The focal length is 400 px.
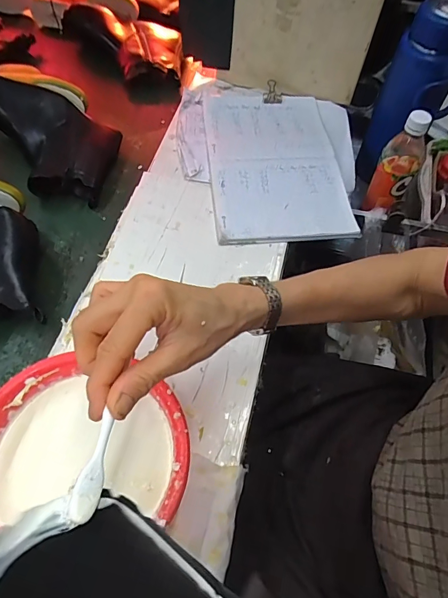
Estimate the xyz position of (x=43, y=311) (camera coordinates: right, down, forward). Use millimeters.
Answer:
(-231, 15, 505)

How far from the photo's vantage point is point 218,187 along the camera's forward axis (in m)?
0.603

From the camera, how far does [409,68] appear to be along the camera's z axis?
59.3 cm

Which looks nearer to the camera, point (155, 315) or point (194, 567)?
point (194, 567)

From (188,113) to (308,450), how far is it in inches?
22.17

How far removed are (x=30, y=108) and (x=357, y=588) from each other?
30.21 inches

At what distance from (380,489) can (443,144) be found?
627mm

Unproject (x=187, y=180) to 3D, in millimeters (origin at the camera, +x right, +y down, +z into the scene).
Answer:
(-57, -184, 612)

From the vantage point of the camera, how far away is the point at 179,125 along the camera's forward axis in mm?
669

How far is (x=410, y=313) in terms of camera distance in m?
0.404

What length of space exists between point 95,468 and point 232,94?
2.276 ft

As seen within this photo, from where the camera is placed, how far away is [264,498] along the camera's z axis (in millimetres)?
459

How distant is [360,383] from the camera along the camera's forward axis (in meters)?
0.499

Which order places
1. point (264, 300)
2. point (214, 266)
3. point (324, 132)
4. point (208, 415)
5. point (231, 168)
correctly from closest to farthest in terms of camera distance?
point (264, 300) < point (208, 415) < point (214, 266) < point (231, 168) < point (324, 132)

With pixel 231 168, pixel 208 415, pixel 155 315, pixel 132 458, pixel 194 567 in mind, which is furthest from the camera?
pixel 231 168

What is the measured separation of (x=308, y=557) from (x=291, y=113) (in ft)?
2.169

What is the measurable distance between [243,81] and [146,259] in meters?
0.431

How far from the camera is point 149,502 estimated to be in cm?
35.1

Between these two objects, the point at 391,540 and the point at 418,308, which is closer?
the point at 391,540

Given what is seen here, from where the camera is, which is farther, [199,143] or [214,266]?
[199,143]

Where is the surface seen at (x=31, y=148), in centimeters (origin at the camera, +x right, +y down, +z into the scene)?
(-31.1, -24.4, 64.0)

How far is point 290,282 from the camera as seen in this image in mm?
359

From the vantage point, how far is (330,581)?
1.227 feet
